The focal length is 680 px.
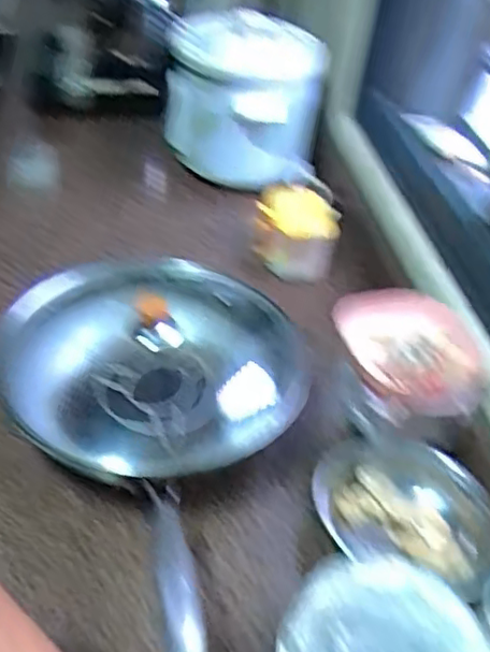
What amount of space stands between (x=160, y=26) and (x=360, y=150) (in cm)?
49.7

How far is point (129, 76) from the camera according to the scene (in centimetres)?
132.6

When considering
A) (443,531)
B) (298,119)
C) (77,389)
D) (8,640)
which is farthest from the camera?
(298,119)

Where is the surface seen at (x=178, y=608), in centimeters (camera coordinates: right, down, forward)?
(-5.0, 21.4, 50.9)

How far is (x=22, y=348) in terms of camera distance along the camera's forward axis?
79.1 centimetres

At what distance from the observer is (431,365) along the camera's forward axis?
693 mm

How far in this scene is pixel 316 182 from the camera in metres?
1.123

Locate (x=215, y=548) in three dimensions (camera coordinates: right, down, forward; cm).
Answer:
(-3.0, 22.3, 67.5)

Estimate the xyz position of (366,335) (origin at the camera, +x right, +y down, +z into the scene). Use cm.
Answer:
(13.0, 1.0, 72.4)

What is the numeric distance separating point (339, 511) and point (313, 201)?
1.553 feet

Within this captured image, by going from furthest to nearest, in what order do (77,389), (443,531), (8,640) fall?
(77,389)
(443,531)
(8,640)

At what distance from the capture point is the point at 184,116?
3.825ft

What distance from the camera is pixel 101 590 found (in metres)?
0.638

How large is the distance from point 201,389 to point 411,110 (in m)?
0.745

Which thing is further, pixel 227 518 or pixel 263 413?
pixel 263 413

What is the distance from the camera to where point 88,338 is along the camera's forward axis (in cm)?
81.5

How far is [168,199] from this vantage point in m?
1.230

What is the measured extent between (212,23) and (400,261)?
1.664 feet

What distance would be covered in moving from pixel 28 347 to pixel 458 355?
487mm

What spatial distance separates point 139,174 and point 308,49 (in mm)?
474

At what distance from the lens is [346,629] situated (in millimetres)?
522

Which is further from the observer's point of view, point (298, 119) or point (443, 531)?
point (298, 119)

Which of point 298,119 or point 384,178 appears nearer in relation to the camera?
point 384,178
